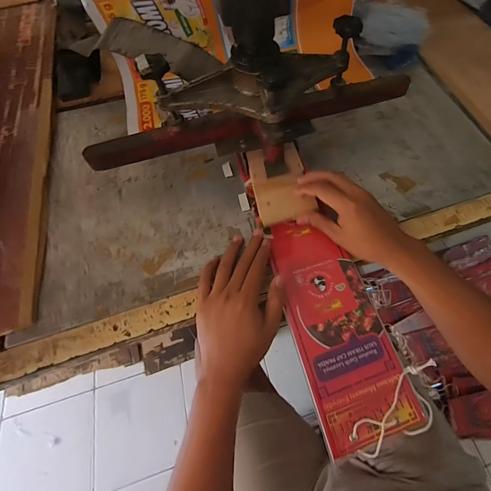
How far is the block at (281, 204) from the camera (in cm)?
43.3
